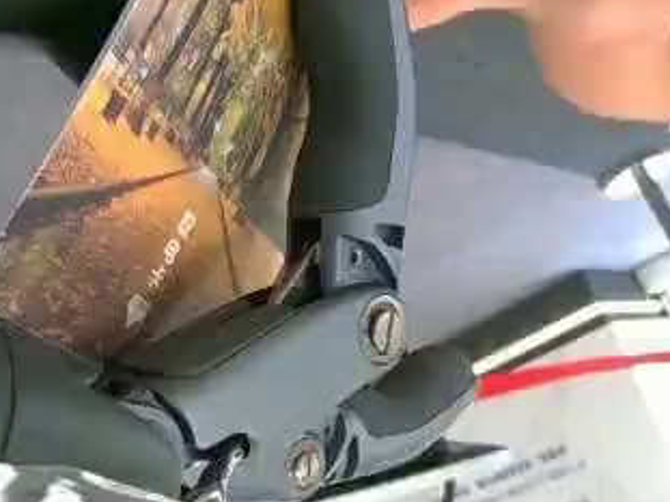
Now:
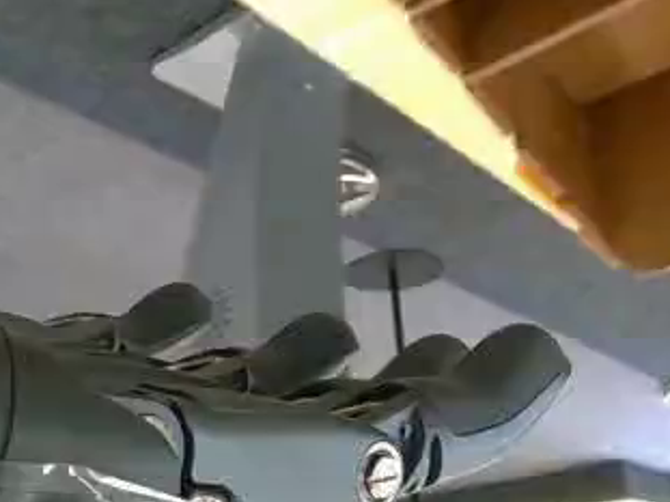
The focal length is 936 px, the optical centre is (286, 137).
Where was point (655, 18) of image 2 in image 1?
out of view
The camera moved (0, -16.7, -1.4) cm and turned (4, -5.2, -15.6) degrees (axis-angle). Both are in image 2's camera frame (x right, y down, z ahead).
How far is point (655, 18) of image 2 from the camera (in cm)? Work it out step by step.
Match in image 1: out of view, so can't triangulate
Depth ≈ 27.3 cm
